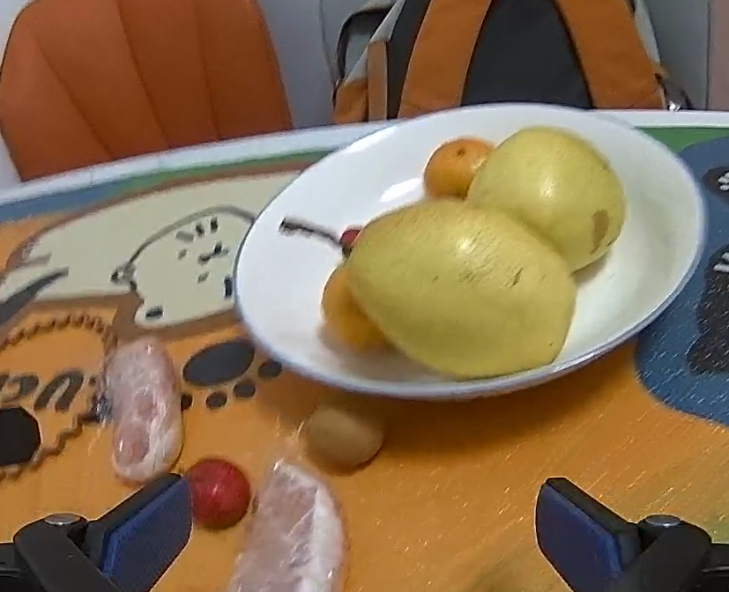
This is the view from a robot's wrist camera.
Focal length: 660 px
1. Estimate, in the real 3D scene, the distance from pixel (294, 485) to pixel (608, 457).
11.2 cm
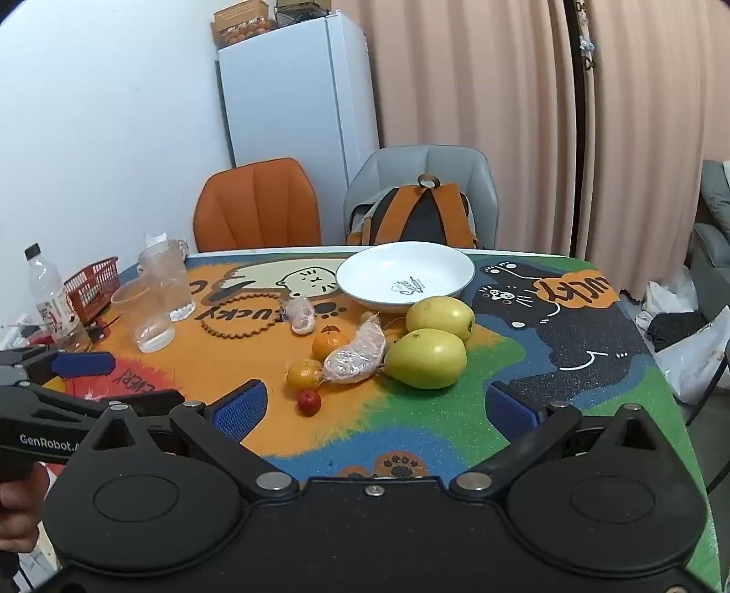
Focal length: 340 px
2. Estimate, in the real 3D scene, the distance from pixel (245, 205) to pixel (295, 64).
59.1 cm
